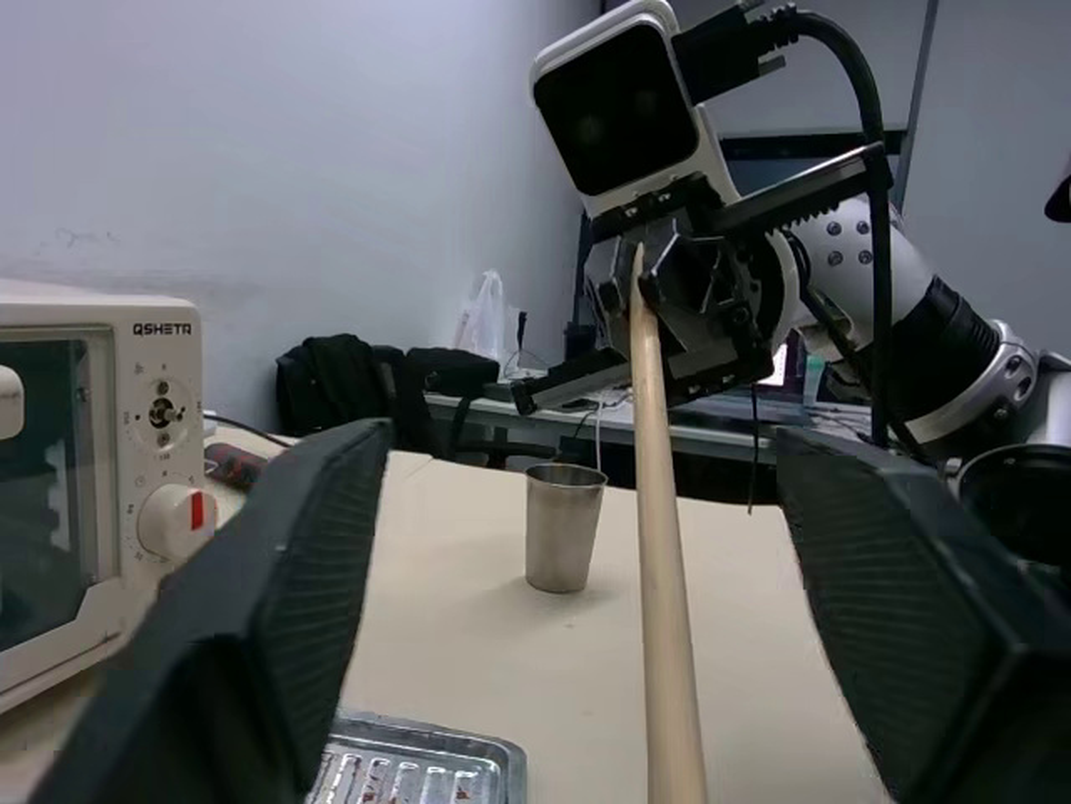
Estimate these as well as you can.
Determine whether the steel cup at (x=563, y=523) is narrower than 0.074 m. Yes.
